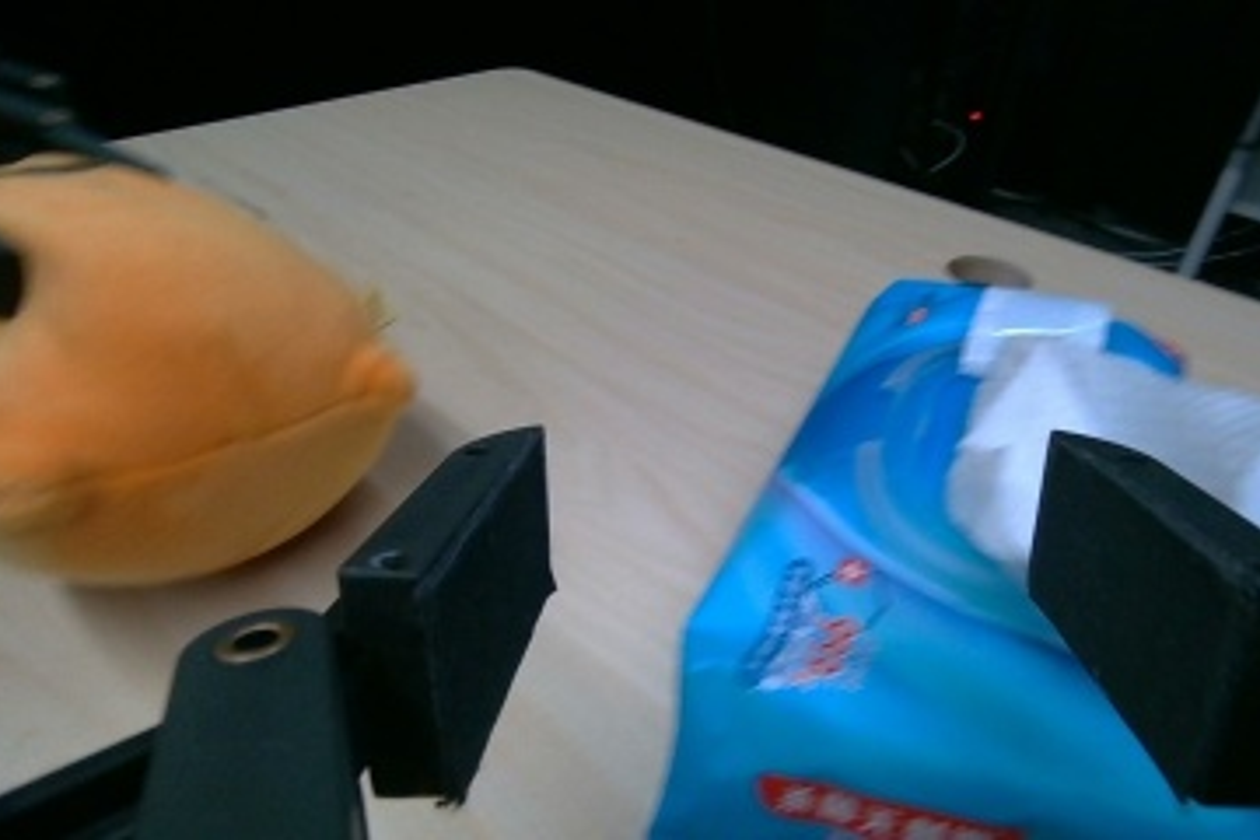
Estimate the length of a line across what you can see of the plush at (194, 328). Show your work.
True span ≈ 11.4 cm
Opposite edges: (194, 187), (194, 575)
Span in the image = 575 - 187 = 388 px
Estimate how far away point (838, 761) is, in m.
0.144
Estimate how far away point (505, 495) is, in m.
0.085
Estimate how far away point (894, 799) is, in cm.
14.2
